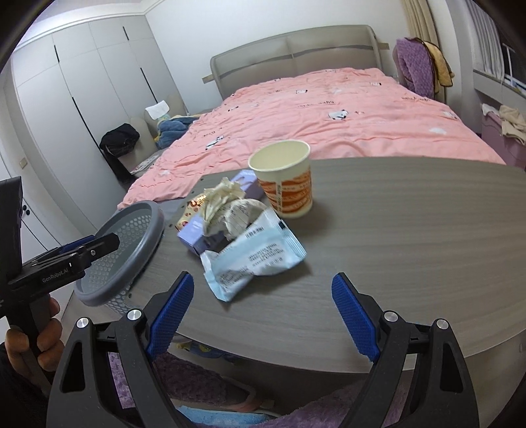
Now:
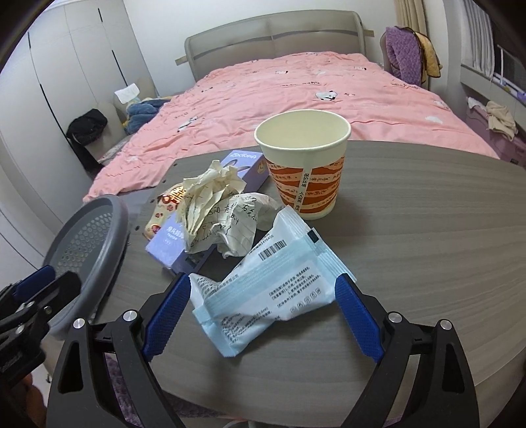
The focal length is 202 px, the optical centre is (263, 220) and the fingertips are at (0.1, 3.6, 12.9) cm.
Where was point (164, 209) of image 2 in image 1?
[191, 210]
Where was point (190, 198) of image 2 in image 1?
[207, 201]
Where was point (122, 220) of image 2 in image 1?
[158, 220]
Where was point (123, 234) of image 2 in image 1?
[159, 229]
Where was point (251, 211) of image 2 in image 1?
[245, 210]
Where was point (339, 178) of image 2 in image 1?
[307, 188]
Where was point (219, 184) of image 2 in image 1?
[227, 193]
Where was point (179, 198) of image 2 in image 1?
[202, 203]
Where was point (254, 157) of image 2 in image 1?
[256, 175]
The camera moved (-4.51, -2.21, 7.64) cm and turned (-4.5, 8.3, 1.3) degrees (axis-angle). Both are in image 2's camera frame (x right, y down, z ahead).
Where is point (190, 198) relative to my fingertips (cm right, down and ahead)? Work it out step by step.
Match in image 1: (207, 201)
Lens distortion: too large to triangulate
Estimated depth ~ 13.8 cm
Right of the camera ~ -5.2 cm
Down from the camera ~ -1.6 cm
Offset = (right, down, depth) - fingertips = (-5.2, -1.6, 13.8) - (0.1, 3.6, 12.9) = (-5.3, -5.2, 0.9) cm
Would the fingertips close on that exact spot? no
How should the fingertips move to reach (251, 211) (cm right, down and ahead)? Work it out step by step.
Match in image 1: (245, 210)
Lens distortion: small
With the camera's turn undone = (245, 210) rotated by (4.5, -8.3, -1.3) degrees = (214, 194)
Parallax in x = 214 - 251 = -37 px
Pixels from centre = 214 - 263 = -49 px
Depth = (focal length * move right - pixels from centre * move ahead) / parallax = (202 * (-4.51) - (-49) * 7.64) / (-37) = (-911.02 - (-374.36)) / (-37) = -536.66 / (-37) = 14.5 cm
Right of the camera = (x - centre x) * depth / focal length = (251 - 263) * 14.5 / 202 = -0.9 cm
Down from the camera = (y - centre y) * depth / focal length = (211 - 220) * 14.5 / 202 = -0.6 cm
Offset = (right, down, depth) - fingertips = (-0.9, -0.6, 14.5) - (0.1, 3.6, 12.9) = (-1.0, -4.2, 1.6) cm
Would the fingertips close on that exact spot? no
